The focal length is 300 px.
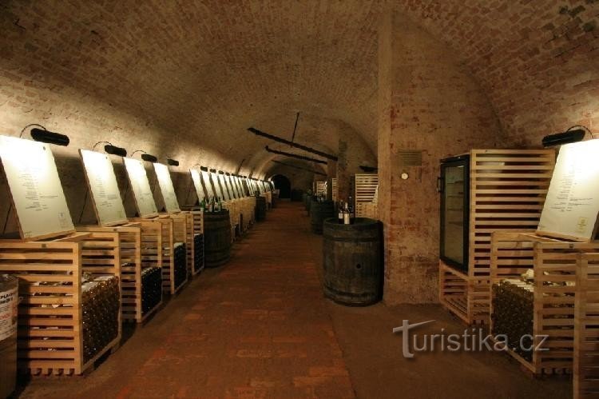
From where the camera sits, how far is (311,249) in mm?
7340

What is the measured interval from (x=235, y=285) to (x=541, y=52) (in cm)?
468

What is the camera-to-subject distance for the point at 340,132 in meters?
9.77

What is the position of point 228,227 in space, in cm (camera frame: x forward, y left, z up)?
(604, 143, -57)

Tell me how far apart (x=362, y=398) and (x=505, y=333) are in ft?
5.12

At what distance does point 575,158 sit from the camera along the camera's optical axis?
2869mm

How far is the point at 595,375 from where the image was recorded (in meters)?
1.94

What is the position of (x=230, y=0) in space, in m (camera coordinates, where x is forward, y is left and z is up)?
(3.90, 0.91, 2.61)

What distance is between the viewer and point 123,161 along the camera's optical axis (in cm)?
460

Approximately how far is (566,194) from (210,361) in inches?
144

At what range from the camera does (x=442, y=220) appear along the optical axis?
3.77 meters

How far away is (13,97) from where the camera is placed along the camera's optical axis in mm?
2855

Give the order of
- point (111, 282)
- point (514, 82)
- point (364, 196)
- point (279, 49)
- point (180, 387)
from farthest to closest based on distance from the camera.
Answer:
point (364, 196)
point (279, 49)
point (514, 82)
point (111, 282)
point (180, 387)

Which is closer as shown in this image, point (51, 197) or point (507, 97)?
point (51, 197)

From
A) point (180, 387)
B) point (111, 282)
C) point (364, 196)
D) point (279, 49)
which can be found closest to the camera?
point (180, 387)

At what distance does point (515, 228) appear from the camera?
3328 mm

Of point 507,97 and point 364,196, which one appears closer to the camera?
point 507,97

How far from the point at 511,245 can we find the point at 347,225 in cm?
174

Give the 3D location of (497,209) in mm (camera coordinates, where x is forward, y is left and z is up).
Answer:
(3330, -2211, -116)

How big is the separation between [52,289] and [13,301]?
0.25 meters

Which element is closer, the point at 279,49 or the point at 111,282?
the point at 111,282

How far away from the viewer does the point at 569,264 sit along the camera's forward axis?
2402mm

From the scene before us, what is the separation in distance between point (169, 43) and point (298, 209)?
1525 cm
